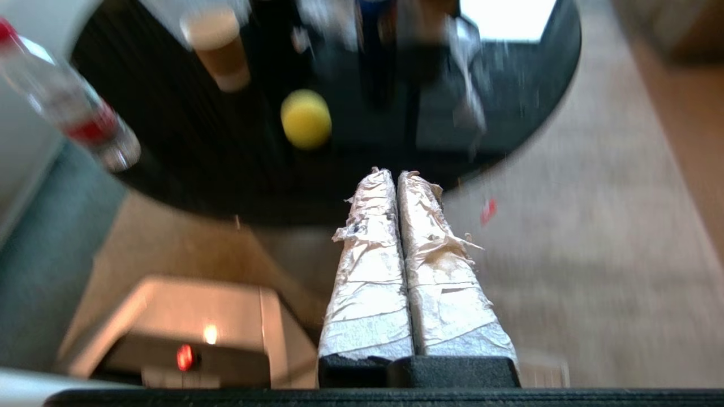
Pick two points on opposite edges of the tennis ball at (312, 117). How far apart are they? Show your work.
Actual span ≈ 6.7 cm
Opposite edges: (282, 126), (329, 113)
Span in the image = √((329 - 282)² + (126 - 113)²) = 49 px
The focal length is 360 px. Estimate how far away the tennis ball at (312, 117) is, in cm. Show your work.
Distance from the camera = focal length × actual span / span in the image = 360 × 6.7 / 49 = 49.2 cm
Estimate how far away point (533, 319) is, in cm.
80.5
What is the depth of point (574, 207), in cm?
93.0
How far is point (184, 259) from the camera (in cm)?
93.6
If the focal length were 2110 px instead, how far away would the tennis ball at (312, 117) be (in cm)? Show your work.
Distance from the camera = focal length × actual span / span in the image = 2110 × 6.7 / 49 = 288.5 cm
